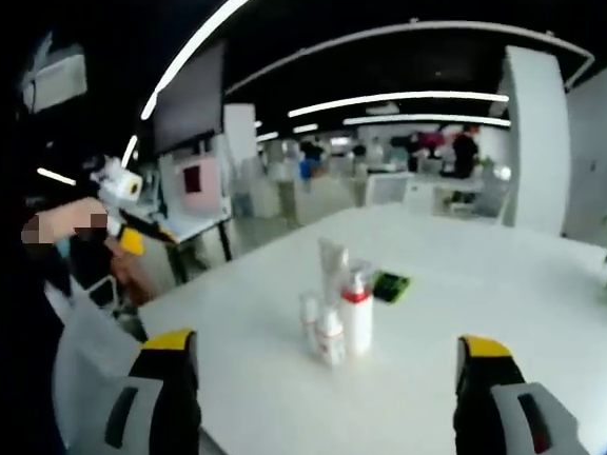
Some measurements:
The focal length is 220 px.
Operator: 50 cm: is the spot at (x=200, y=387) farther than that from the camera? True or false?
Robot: False.
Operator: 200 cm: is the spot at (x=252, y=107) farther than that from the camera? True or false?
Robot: True.
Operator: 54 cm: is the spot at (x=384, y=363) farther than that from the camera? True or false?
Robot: False.
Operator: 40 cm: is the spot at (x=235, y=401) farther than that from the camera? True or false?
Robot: False.
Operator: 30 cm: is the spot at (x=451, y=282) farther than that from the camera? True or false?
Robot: True.
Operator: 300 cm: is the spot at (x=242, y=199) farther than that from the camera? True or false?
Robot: True.
